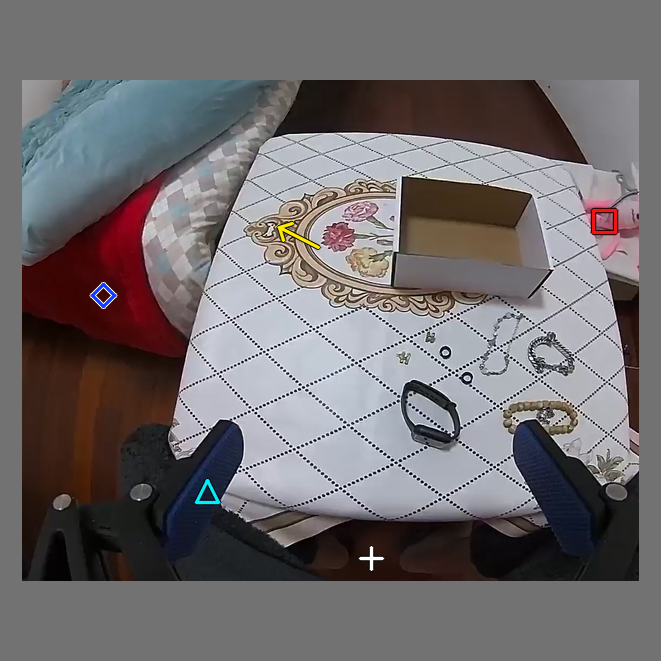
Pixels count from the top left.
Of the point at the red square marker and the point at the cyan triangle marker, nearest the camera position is the point at the cyan triangle marker.
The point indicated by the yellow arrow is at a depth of forty-four centimetres.
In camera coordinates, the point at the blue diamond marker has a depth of fifty-one centimetres.
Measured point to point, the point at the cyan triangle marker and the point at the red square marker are one hundred two centimetres apart.
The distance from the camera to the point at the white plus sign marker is sixty-two centimetres.
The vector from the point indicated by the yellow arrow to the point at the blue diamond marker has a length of thirty-eight centimetres.
